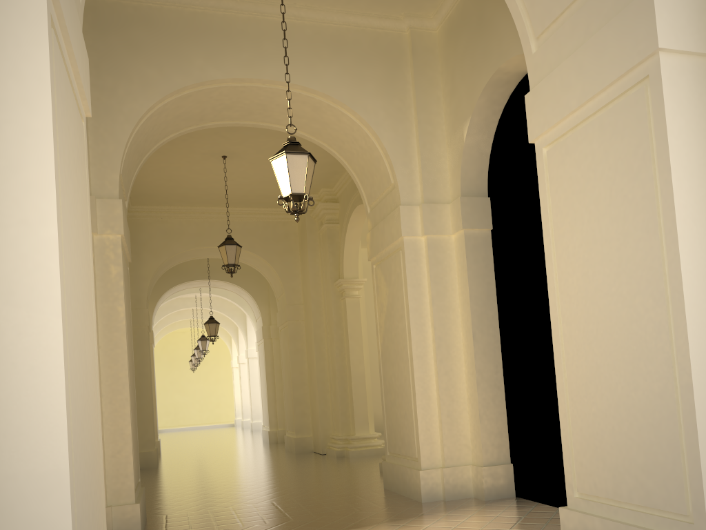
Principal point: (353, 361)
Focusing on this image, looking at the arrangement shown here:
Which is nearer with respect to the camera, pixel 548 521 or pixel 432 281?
pixel 548 521

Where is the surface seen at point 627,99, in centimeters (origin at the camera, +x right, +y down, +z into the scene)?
(191, -182, 420)

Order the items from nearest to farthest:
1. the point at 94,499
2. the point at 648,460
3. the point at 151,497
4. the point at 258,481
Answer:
the point at 94,499, the point at 648,460, the point at 151,497, the point at 258,481

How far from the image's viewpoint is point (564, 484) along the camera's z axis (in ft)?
22.7

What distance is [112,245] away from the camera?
7122 millimetres

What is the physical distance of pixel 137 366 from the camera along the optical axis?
1514 centimetres

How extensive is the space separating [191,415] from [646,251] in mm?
39474

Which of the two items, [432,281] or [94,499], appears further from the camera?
[432,281]

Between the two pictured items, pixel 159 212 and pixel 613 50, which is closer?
pixel 613 50

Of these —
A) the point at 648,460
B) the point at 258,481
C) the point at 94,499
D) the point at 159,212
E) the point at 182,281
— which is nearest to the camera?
the point at 94,499

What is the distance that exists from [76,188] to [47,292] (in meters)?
1.04

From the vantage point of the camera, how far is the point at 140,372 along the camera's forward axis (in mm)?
15153

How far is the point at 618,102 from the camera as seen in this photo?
168 inches

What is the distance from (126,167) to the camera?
7.71m

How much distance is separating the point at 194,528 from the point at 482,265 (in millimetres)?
4995

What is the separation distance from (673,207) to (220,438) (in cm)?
2317

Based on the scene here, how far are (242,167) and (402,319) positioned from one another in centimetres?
678

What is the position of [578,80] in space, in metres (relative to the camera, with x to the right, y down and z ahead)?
(1.72, -2.15, 4.62)

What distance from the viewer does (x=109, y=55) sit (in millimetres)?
7262

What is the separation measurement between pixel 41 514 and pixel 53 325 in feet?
2.79

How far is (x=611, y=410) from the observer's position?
4.52 meters

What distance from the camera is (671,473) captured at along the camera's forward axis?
4.00 metres

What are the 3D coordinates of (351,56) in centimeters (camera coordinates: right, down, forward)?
(-1, -412, 818)
